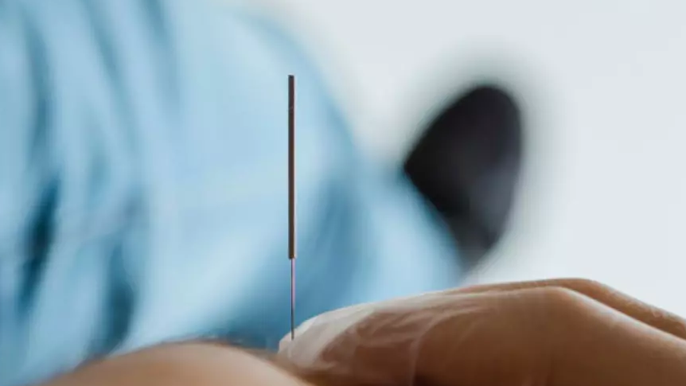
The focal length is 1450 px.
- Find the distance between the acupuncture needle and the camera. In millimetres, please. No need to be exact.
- 235 mm
